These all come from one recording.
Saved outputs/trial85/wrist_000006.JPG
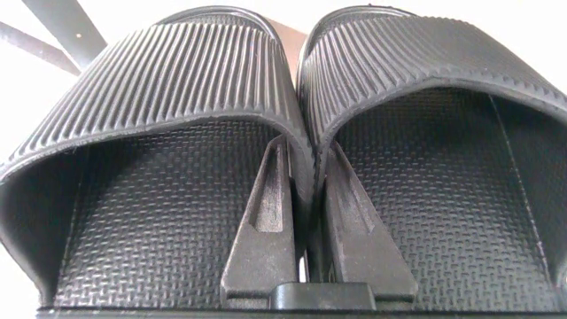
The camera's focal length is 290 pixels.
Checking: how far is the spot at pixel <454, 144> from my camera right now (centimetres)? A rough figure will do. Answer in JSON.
{"answer_cm": 14}

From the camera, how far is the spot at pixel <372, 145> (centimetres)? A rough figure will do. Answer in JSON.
{"answer_cm": 13}

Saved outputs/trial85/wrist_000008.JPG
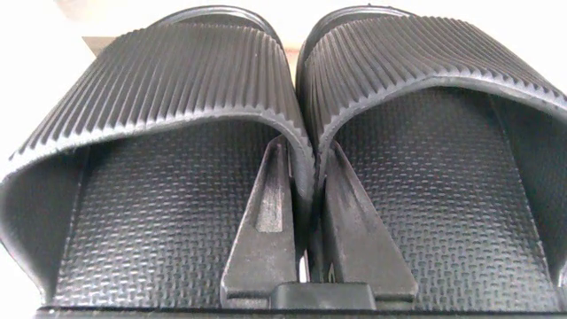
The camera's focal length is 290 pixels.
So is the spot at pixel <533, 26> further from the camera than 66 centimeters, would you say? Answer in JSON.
{"answer": false}

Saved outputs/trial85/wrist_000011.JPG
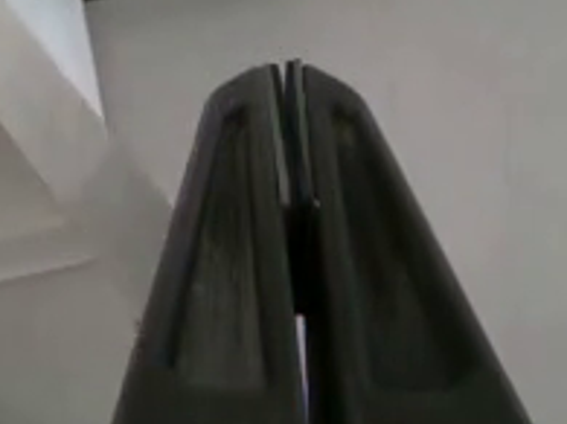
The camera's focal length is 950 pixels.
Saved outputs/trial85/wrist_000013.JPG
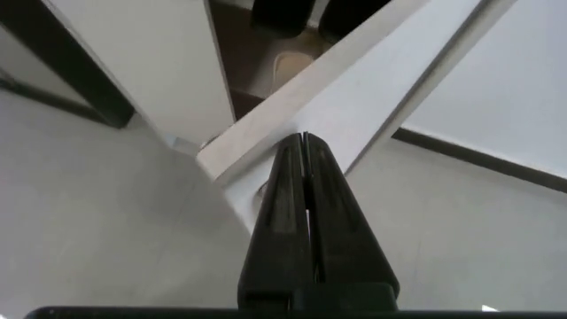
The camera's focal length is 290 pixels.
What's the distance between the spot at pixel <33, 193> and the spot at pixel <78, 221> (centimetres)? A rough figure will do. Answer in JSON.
{"answer_cm": 18}

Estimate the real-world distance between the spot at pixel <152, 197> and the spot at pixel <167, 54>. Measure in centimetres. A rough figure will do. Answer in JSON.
{"answer_cm": 56}

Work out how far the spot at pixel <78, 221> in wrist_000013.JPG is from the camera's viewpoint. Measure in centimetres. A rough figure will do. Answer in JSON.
{"answer_cm": 89}

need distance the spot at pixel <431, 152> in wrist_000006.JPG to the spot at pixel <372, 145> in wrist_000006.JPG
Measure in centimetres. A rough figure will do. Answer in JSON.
{"answer_cm": 3}

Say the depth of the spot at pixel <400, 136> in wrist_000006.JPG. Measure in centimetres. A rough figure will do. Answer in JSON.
{"answer_cm": 14}

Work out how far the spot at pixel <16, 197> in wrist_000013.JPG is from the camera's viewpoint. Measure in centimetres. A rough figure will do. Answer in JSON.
{"answer_cm": 91}

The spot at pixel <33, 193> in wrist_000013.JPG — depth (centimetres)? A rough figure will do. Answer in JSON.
{"answer_cm": 92}

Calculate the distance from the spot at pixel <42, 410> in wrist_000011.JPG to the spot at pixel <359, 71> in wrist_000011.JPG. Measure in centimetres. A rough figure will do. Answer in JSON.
{"answer_cm": 45}

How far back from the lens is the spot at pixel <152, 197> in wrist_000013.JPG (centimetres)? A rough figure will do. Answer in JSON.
{"answer_cm": 91}

